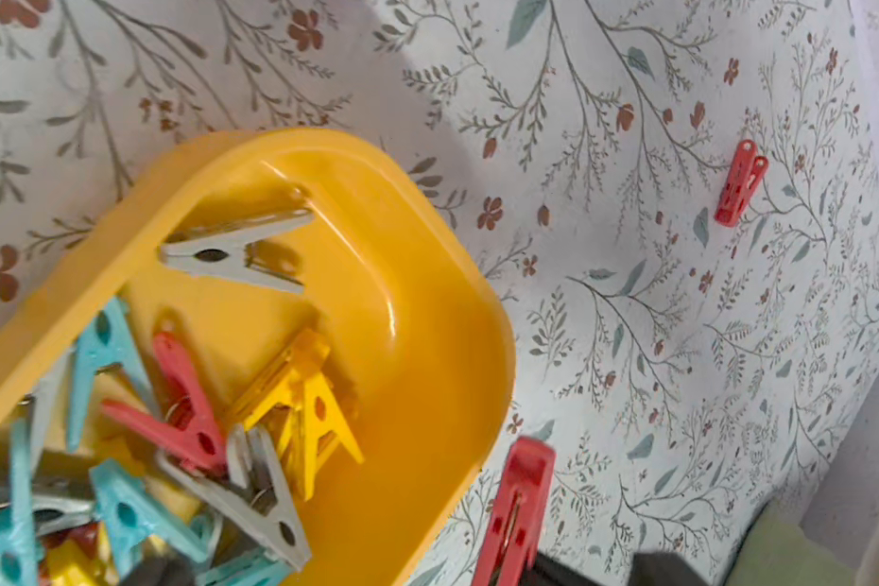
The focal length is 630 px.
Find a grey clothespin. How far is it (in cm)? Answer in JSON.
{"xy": [209, 251], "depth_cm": 22.2}
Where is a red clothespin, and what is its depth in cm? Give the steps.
Pixel: (750, 165)
Edges: (729, 225), (755, 147)
Size in pixels = √((755 - 729)² + (225 - 147)²) = 82 px
Real size ≈ 5.4 cm
Distance = focal length · real size / size in pixels = 630 · 5.4 / 82 = 41.5 cm
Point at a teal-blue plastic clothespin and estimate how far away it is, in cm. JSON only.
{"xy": [108, 346], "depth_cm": 20.6}
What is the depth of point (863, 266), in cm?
66.3
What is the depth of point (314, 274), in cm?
25.7
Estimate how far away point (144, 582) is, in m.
0.08
